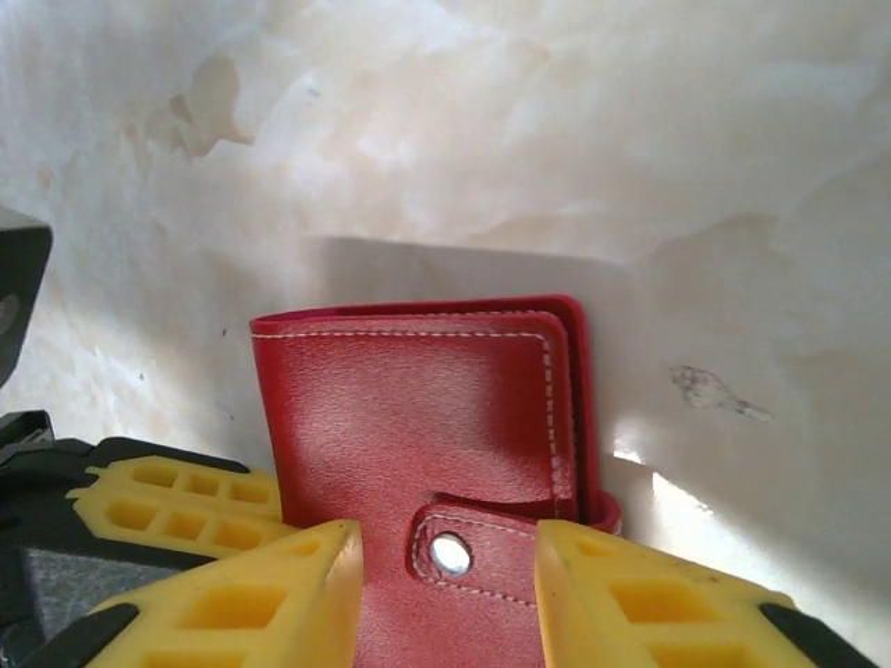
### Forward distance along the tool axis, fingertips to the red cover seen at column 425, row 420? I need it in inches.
Estimated 1.0 inches.

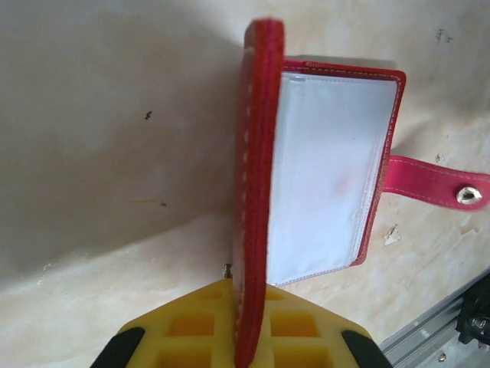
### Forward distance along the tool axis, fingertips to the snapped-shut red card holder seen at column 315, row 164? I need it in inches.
Estimated 2.0 inches.

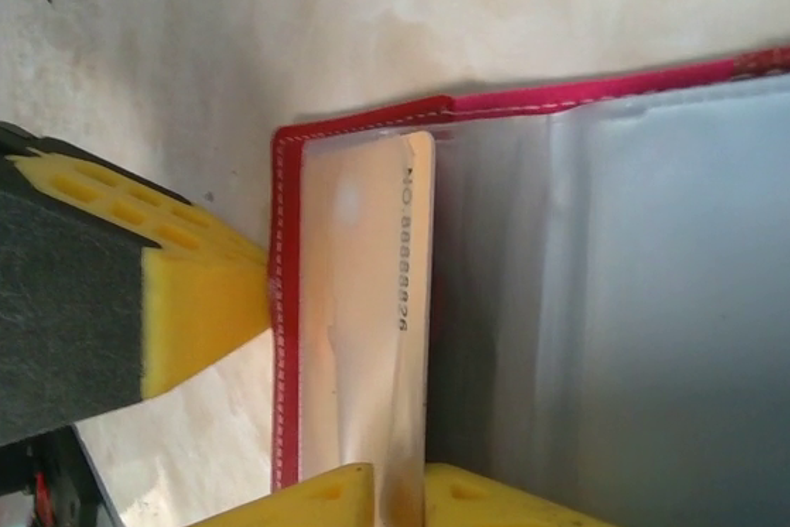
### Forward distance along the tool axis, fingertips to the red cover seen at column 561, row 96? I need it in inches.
Estimated 0.8 inches.

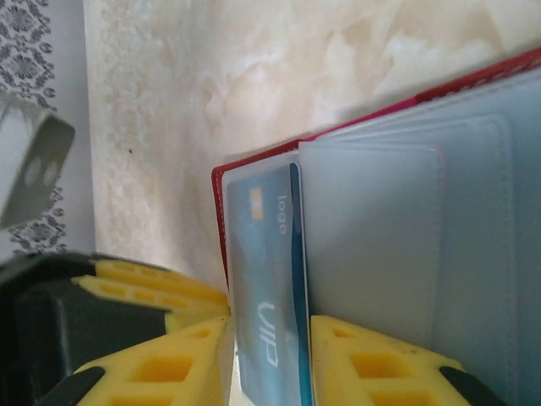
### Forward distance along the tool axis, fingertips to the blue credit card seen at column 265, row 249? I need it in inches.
Estimated 1.2 inches.

